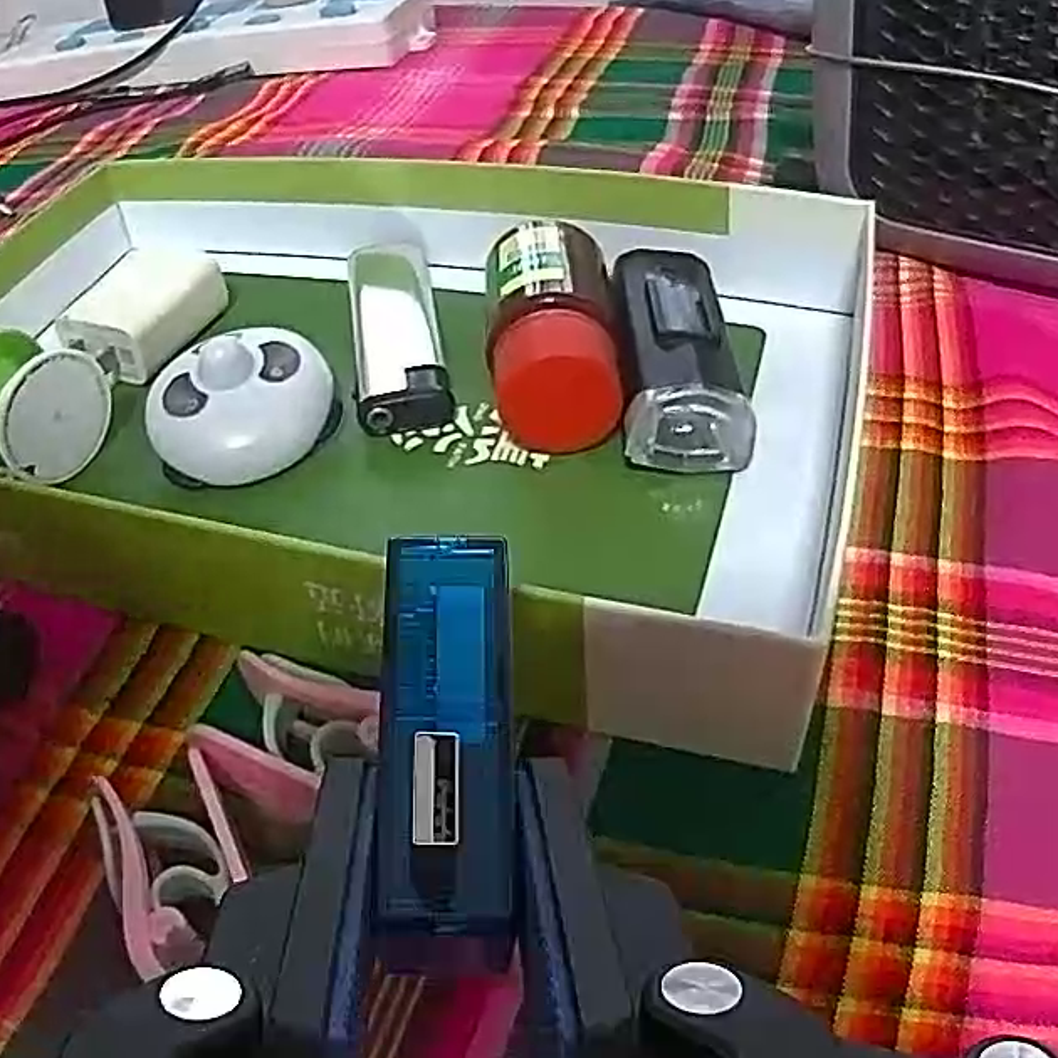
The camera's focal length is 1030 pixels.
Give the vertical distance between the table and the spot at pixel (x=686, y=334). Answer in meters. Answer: Roughly 0.025m
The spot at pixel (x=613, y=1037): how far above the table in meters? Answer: Roughly 0.072m
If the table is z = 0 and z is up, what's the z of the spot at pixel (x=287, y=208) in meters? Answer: Roughly 0.020m
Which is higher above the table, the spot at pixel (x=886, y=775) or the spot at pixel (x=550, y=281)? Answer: The spot at pixel (x=550, y=281)
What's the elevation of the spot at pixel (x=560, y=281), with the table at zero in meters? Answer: Roughly 0.033m
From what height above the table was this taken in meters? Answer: Roughly 0.151m
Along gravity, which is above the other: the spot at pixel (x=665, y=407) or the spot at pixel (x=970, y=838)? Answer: The spot at pixel (x=665, y=407)
